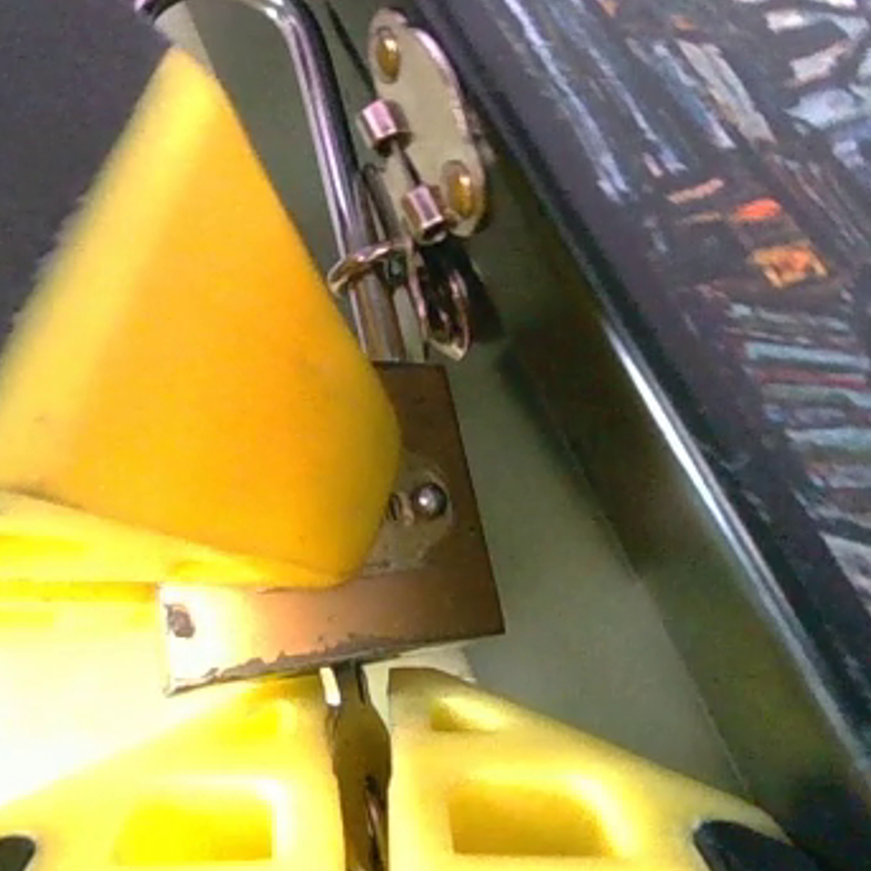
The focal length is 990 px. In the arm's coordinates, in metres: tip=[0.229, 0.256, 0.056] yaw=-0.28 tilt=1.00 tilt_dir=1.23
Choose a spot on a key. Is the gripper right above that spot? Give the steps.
Key: pixel (349, 697)
Spot straight below the gripper: (363, 721)
Gap right in the picture ≈ -0.001 m
Gap up in the picture ≈ 0.001 m
Picture right, in the arm's axes = (cos(yaw), sin(yaw)) = (cos(-0.28), sin(-0.28)) = (0.961, -0.276)
Picture up, in the arm's axes = (-sin(yaw), cos(yaw)) = (0.276, 0.961)
Move = gap right × picture right + gap up × picture up = -0.001 × (0.961, -0.276) + 0.001 × (0.276, 0.961) = (-0.001, 0.001) m
Goal = tip + move = (0.229, 0.256) + (-0.001, 0.001) = (0.228, 0.257) m
Distance to move = √((-0.001)² + 0.001²) = 0.001 m
Lined up (within 0.02 m)? 0.001 < 0.02, so yes
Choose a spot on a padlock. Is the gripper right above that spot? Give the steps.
Padlock: pixel (455, 572)
Spot straight below the gripper: (363, 721)
Gap right in the picture ≈ 0.008 m
Gap up in the picture ≈ 0.009 m
Picture right, in the arm's axes = (cos(yaw), sin(yaw)) = (cos(-0.28), sin(-0.28)) = (0.961, -0.276)
Picture up, in the arm's axes = (-sin(yaw), cos(yaw)) = (0.276, 0.961)
Move = gap right × picture right + gap up × picture up = 0.008 × (0.961, -0.276) + 0.009 × (0.276, 0.961) = (0.010, 0.006) m
Goal = tip + move = (0.229, 0.256) + (0.010, 0.006) = (0.239, 0.262) m
Distance to move = √(0.010² + 0.006²) = 0.012 m
Lined up (within 0.02 m)? 0.012 < 0.02, so yes
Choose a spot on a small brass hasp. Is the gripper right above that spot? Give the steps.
Small brass hasp: pixel (430, 153)
Spot straight below the gripper: (363, 721)
Gap right in the picture ≈ 0.005 m
Gap up in the picture ≈ 0.044 m
Picture right, in the arm's axes = (cos(yaw), sin(yaw)) = (cos(-0.28), sin(-0.28)) = (0.961, -0.276)
Picture up, in the arm's axes = (-sin(yaw), cos(yaw)) = (0.276, 0.961)
Move = gap right × picture right + gap up × picture up = 0.005 × (0.961, -0.276) + 0.044 × (0.276, 0.961) = (0.017, 0.041) m
Goal = tip + move = (0.229, 0.256) + (0.017, 0.041) = (0.246, 0.297) m
Distance to move = √(0.017² + 0.041²) = 0.044 m
Lined up (within 0.02 m)? 0.044 ≥ 0.02, so no
